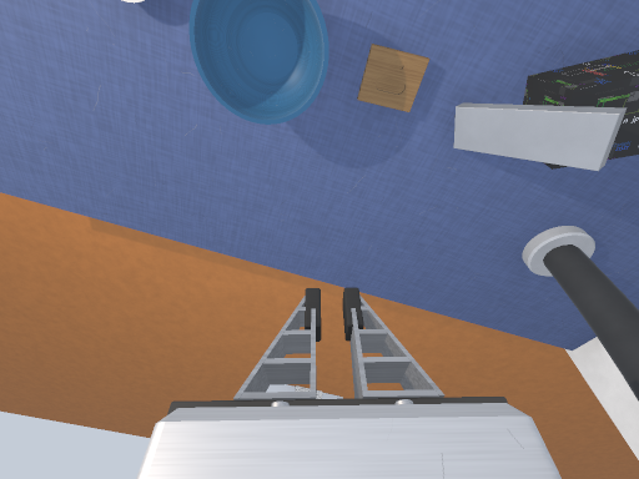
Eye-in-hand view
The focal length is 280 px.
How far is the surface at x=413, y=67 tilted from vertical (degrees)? Around 90°.
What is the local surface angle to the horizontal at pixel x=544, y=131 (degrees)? Around 50°.
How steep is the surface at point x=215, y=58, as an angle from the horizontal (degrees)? Around 59°.
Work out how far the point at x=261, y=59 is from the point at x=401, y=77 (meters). Around 0.156m.
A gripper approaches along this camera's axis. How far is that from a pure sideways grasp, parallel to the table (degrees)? Around 52°.
